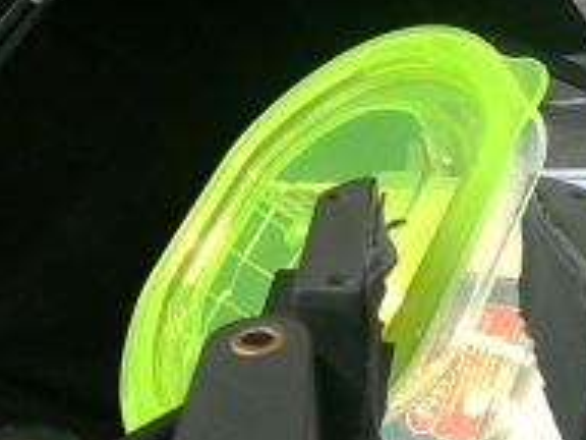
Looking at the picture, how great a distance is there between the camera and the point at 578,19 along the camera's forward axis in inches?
52.23

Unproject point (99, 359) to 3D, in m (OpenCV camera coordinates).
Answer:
(-0.335, 0.245, 1.252)

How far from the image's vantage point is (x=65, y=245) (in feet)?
3.939

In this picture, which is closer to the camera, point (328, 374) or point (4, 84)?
point (328, 374)

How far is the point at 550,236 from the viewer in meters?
0.086

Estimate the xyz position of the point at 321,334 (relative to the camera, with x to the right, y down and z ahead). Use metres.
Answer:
(0.004, 0.013, 0.077)

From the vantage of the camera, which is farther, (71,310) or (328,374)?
(71,310)

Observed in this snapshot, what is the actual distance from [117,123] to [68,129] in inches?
3.19

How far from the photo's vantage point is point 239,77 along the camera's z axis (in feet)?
4.302

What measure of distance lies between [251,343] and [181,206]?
1.233 m

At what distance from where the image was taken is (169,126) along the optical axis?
4.136 ft

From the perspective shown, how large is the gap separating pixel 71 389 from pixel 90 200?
332 millimetres

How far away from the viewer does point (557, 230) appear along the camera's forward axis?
8.6 cm

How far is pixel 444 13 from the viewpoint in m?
1.430

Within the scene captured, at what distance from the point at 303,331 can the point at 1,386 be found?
4.036 ft

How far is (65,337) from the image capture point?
122.2cm

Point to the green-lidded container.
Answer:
(361, 163)
